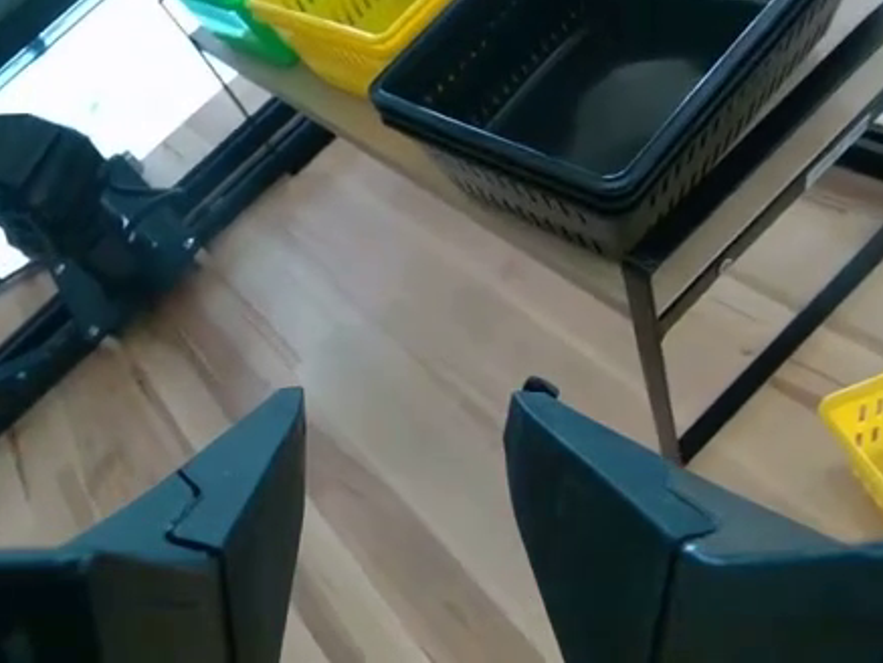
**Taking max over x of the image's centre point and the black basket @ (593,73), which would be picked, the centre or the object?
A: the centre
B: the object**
B

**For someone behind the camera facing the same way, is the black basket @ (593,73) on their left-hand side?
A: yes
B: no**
B

